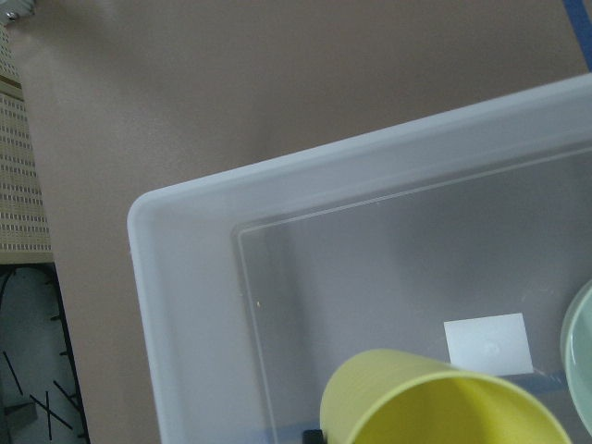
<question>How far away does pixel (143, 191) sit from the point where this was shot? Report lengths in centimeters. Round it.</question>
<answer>around 32 cm</answer>
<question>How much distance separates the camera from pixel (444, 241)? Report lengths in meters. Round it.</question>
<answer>around 0.27 m</answer>
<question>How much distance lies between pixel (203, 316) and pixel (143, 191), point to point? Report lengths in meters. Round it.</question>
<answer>around 0.13 m</answer>
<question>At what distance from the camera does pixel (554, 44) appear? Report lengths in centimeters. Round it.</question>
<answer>around 26 cm</answer>
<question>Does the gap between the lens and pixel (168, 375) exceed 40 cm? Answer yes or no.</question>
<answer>no</answer>
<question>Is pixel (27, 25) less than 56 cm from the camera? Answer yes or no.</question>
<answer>yes</answer>
